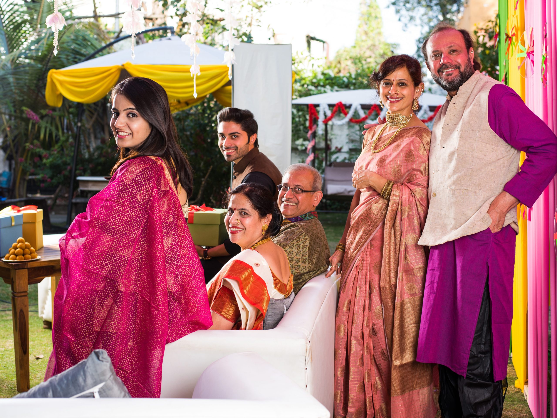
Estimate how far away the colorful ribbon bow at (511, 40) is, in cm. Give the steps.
Edge pixels: (512, 26), (512, 56)
Physical span ≈ 15.4 cm
Apparent span = 56 - 26 = 30 px
Focal length ≈ 520 px
Distance from the camera = focal length * physical span / apparent span = 520 * 15.4 / 30 = 266.9 cm
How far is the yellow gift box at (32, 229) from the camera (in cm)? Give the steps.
Edge pixels: (37, 209), (38, 249)
Physical span ≈ 21.6 cm
Apparent span = sqrt((38 - 37)^2 + (249 - 209)^2) = 40 px
Distance from the camera = focal length * physical span / apparent span = 520 * 21.6 / 40 = 280.8 cm
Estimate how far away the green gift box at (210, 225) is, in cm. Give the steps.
Edge pixels: (187, 226), (225, 226)
Physical span ≈ 21.4 cm
Apparent span = 225 - 187 = 38 px
Distance from the camera = focal length * physical span / apparent span = 520 * 21.4 / 38 = 292.8 cm
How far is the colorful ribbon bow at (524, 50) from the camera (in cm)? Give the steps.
Edge pixels: (525, 30), (525, 77)
Physical span ≈ 20.3 cm
Apparent span = 77 - 30 = 47 px
Distance from the camera = focal length * physical span / apparent span = 520 * 20.3 / 47 = 224.6 cm
